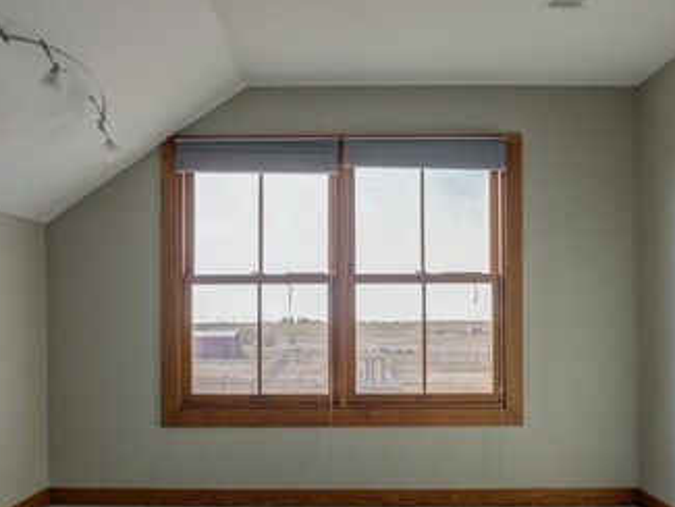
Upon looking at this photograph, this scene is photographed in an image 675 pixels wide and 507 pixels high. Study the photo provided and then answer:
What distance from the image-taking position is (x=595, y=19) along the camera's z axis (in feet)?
11.0

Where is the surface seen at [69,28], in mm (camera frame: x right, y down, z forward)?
(-996, -830, 2777)

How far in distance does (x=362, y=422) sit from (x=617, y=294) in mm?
1663

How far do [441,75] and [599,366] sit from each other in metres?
1.89

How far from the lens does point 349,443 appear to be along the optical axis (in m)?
4.07

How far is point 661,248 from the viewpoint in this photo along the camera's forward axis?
12.7 ft

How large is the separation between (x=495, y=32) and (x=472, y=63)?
416 mm

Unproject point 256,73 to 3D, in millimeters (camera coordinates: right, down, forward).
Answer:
(-445, -981, 4082)

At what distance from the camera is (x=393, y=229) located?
4263 millimetres

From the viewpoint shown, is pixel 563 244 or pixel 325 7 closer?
pixel 325 7

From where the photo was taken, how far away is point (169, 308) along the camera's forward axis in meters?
4.16

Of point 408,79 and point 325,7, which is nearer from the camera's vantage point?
point 325,7

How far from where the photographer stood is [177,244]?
4208 mm

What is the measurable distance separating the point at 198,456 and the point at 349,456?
2.88 feet

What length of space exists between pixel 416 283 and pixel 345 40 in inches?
56.1

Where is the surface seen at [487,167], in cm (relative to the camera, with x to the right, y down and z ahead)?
(86, -49, 417)

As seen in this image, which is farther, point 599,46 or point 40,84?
point 599,46

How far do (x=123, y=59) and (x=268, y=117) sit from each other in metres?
1.21

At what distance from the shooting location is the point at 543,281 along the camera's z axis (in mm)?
4136

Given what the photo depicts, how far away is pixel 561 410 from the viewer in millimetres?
4058

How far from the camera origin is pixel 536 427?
4.05m
